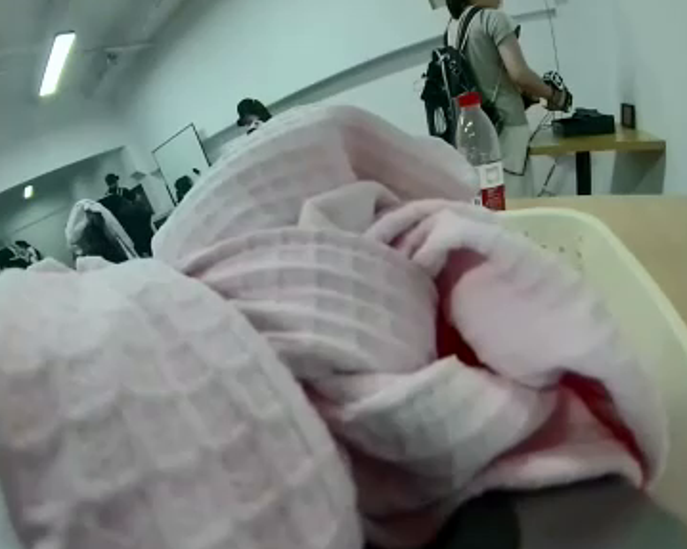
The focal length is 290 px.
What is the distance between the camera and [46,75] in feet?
5.25

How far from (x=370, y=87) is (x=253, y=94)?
4.208ft

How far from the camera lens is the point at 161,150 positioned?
11.354 ft

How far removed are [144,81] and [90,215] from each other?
344.1cm

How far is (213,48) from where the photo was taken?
2511 mm

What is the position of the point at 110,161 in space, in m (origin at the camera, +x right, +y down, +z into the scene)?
(-4.066, -2.109, 3.854)

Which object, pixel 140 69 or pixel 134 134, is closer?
pixel 140 69

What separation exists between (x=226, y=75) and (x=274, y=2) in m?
0.98

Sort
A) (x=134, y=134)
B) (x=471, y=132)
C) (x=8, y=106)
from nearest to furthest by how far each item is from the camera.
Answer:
(x=471, y=132), (x=8, y=106), (x=134, y=134)

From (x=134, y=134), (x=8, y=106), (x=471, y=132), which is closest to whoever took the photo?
(x=471, y=132)

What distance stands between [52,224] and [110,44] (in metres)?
4.33

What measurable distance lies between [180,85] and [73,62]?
1548 millimetres

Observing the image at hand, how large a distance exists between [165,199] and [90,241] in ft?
12.35

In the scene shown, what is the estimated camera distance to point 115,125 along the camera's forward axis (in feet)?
11.37

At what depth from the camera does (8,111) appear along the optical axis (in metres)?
1.92

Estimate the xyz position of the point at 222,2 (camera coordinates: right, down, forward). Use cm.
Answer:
(-104.1, -286.7, 215.2)

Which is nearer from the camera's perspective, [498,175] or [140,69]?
[498,175]

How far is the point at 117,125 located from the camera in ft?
11.46

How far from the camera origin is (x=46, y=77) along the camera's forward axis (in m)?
1.62

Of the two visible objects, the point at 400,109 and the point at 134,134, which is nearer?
the point at 400,109

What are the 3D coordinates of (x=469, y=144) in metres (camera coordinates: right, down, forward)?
(0.181, -0.176, 0.388)

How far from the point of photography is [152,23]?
226.5cm

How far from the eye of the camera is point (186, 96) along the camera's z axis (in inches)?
117.88
